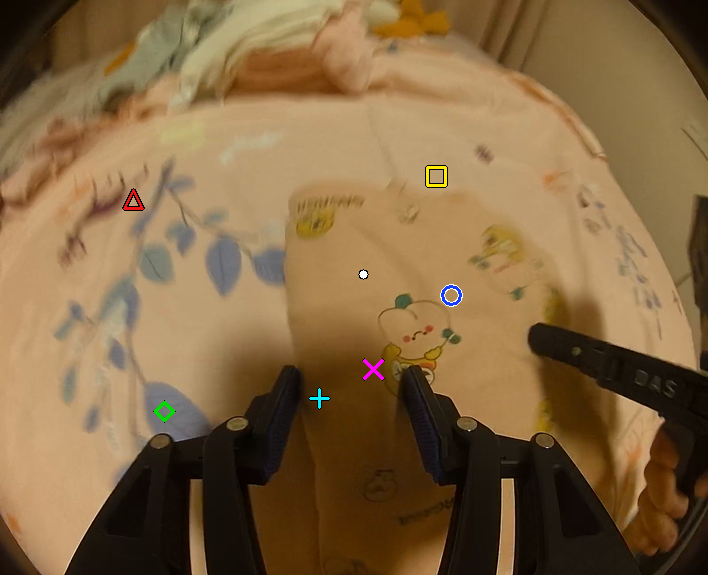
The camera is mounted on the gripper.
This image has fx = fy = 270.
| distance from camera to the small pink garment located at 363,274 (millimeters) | 137 |
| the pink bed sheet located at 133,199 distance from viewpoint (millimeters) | 170 |
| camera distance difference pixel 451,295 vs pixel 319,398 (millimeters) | 22 |
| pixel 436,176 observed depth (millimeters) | 219 |
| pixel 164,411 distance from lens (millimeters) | 105 |
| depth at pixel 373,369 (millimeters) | 118 |
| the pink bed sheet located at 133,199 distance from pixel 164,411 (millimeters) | 188 |
